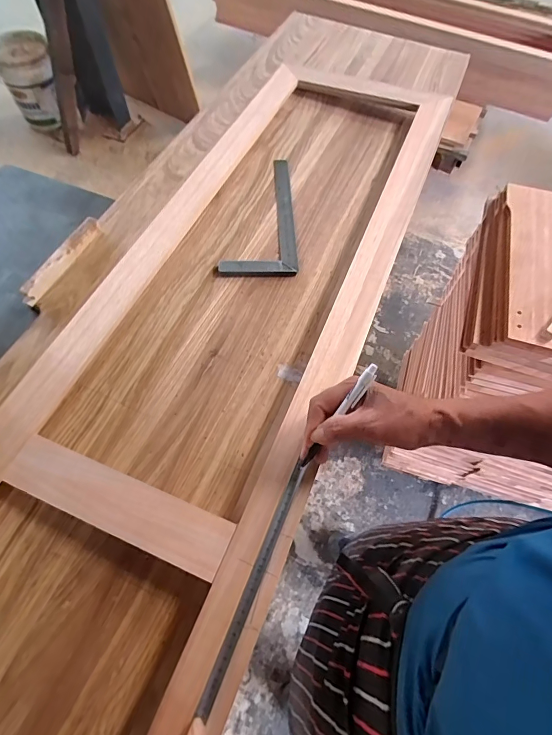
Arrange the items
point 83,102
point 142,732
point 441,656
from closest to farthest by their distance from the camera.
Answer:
point 441,656, point 142,732, point 83,102

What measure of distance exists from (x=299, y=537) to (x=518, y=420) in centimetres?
104.1

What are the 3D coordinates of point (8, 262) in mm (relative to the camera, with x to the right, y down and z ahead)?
(-435, -171, 636)

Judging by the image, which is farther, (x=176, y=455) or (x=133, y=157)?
(x=133, y=157)

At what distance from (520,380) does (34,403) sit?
835 millimetres

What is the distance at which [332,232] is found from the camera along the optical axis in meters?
0.687

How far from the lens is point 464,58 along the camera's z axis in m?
1.022

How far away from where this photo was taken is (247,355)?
0.562 m

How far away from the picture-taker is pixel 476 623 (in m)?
0.269

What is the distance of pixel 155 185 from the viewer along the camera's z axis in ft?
2.360

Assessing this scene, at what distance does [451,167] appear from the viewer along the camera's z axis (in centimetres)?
218.1

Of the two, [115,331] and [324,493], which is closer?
[115,331]

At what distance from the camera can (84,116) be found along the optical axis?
202.2cm

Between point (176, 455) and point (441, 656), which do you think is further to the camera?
point (176, 455)

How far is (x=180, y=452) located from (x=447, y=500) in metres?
1.140

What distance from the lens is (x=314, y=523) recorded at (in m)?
1.294

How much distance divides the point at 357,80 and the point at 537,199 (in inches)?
18.58

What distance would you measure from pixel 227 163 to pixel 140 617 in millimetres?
706

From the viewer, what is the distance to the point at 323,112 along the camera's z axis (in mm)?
843

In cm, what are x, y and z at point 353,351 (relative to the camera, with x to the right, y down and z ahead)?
(10.4, -2.2, 52.5)

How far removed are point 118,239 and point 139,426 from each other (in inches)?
13.54

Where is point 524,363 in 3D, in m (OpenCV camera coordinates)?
(0.466, -0.008, 0.734)

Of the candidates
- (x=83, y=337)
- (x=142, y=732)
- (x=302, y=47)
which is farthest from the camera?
(x=302, y=47)
